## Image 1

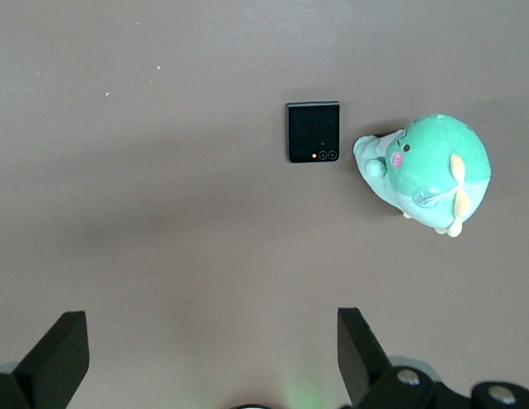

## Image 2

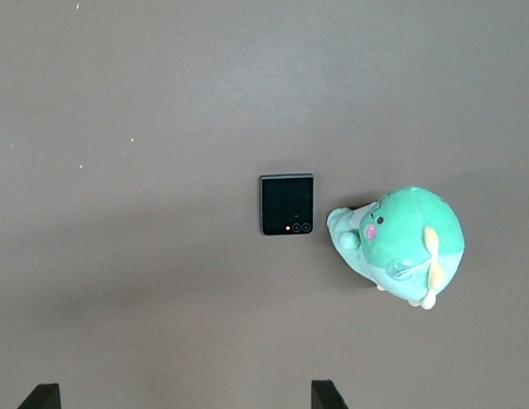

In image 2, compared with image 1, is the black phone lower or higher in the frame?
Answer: lower
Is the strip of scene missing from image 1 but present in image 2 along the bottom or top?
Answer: top
